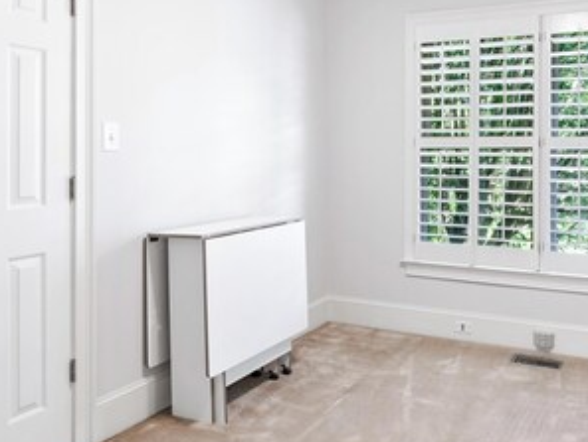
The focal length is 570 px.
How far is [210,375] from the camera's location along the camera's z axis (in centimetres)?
283

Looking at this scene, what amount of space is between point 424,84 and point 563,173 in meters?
1.11

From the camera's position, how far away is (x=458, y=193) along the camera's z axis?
3693 mm

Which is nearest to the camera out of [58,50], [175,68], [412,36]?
[58,50]

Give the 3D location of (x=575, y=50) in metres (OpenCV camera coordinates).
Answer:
(1.71, -1.03, 3.13)

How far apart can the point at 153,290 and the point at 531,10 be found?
8.90 feet

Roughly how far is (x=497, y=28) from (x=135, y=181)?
2340 mm

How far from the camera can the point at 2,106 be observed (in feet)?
7.69

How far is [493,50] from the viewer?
11.2 feet

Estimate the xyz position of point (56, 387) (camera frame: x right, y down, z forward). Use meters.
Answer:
(-0.93, 0.66, 2.64)

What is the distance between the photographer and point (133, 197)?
287 centimetres

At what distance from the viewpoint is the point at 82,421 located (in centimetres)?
273

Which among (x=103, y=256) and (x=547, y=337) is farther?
(x=547, y=337)

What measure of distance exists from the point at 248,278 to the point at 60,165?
103cm

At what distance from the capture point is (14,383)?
8.20ft

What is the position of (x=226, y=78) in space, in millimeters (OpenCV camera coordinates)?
(-367, -831, 3331)

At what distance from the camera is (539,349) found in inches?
136

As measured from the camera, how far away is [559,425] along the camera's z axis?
2.58 m

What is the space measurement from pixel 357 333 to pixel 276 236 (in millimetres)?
1192

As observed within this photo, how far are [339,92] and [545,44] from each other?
152 centimetres

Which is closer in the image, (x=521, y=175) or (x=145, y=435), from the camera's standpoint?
(x=145, y=435)

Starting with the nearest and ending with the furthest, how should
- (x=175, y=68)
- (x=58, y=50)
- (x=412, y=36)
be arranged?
(x=58, y=50) < (x=175, y=68) < (x=412, y=36)
